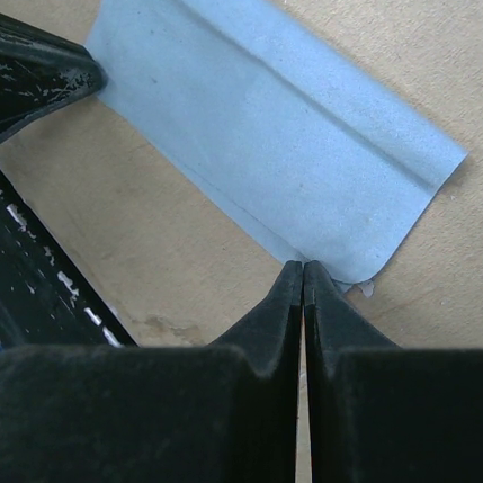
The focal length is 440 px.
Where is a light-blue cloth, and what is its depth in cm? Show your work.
Position in the image: (307, 152)
Opposite edges: (193, 180), (305, 29)
Size in pixels = sqrt((305 - 193)**2 + (180 - 29)**2) = 188 px
Physical size ~ 6.6 cm
Distance = focal length * physical size / size in pixels = 440 * 6.6 / 188 = 15.4 cm
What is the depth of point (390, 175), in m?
0.14
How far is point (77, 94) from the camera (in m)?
0.16
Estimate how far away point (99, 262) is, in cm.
18.6
